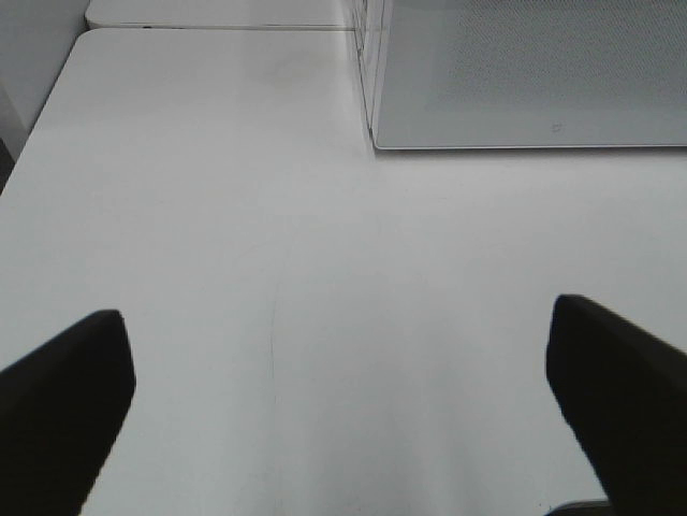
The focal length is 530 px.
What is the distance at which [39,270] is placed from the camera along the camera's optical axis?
0.433 metres

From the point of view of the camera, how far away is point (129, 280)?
42.9 cm

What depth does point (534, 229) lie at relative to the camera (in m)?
0.477

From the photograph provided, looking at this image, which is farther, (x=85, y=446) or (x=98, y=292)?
(x=98, y=292)

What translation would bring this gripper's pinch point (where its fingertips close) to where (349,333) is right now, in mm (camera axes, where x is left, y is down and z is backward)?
(-6, 44, -282)

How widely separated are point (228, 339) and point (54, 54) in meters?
0.427

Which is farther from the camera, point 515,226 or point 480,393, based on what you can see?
point 515,226

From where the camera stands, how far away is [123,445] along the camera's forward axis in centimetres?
34.4

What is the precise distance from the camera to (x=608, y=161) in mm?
538

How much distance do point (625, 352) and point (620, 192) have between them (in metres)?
0.472

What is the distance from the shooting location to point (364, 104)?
0.594m

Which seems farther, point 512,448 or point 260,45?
point 260,45

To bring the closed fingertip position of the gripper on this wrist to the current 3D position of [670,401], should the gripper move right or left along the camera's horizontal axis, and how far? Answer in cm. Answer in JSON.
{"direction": "right", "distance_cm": 5.2}

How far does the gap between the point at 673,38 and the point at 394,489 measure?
1.397ft

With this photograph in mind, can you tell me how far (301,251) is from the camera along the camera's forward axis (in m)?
0.455

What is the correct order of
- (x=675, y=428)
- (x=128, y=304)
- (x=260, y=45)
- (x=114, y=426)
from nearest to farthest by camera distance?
(x=675, y=428)
(x=114, y=426)
(x=128, y=304)
(x=260, y=45)

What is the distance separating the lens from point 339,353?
0.392 m

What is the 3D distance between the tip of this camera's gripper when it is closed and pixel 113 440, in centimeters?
4.9

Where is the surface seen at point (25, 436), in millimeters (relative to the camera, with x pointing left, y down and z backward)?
(48, 31, -82)

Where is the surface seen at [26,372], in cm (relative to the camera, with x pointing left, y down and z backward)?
(5.3, 2.3, -9.0)

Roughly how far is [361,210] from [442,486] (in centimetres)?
24.1

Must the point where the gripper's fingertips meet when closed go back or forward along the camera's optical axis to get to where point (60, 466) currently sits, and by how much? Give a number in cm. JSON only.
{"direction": "back", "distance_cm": 2.9}

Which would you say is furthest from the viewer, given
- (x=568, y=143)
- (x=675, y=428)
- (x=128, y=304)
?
(x=568, y=143)

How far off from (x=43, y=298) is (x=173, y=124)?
228 mm

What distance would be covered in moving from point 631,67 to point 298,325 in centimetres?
36.6

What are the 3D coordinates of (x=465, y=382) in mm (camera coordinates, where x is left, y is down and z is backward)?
(-89, 106, -380)

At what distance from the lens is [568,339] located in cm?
11.5
